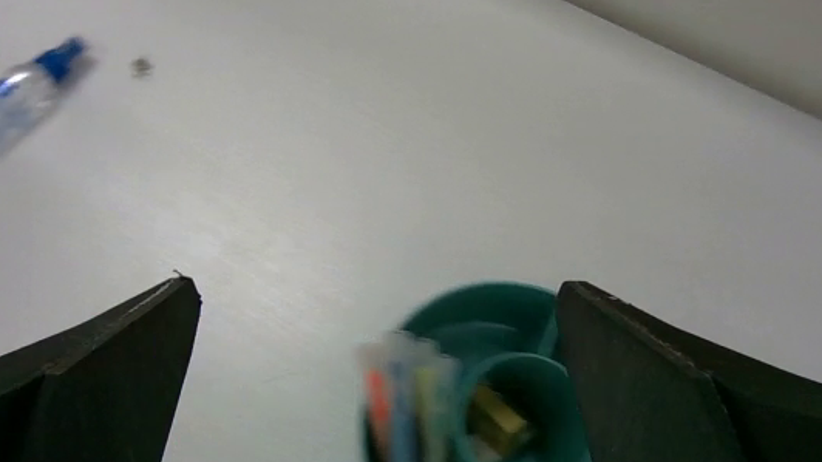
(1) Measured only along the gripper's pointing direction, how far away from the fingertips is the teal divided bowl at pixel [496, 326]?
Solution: 104 mm
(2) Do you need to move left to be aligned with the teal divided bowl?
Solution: no
